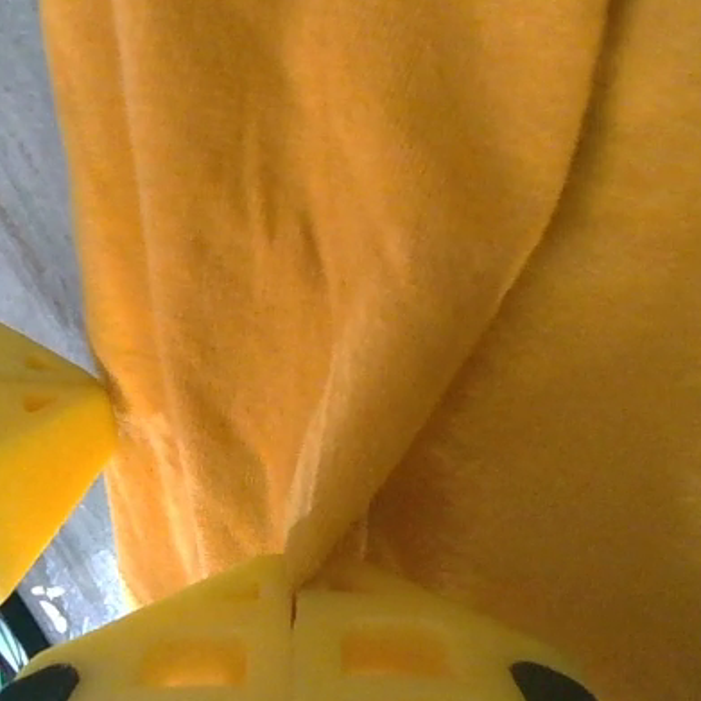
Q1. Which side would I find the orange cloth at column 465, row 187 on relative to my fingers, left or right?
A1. From what I can see, right.

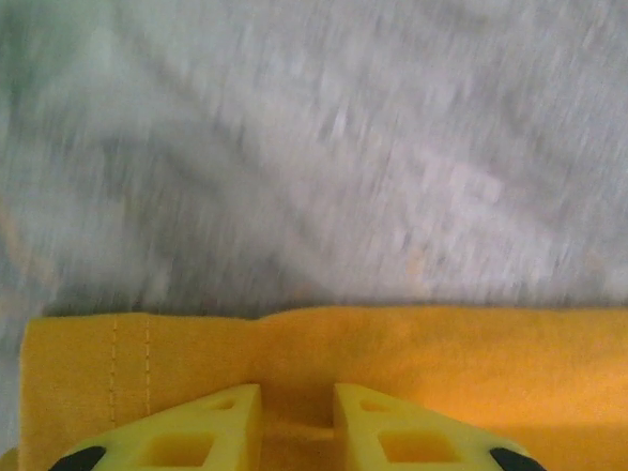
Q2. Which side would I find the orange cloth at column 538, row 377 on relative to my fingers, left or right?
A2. From what I can see, right.

